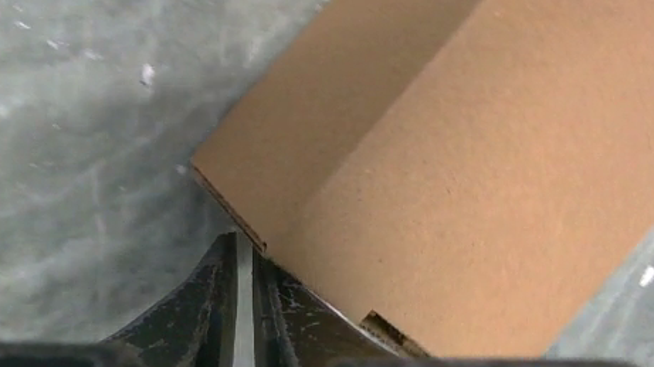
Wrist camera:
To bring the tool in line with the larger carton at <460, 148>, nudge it right.
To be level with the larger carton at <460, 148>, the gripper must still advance 0.009 m.
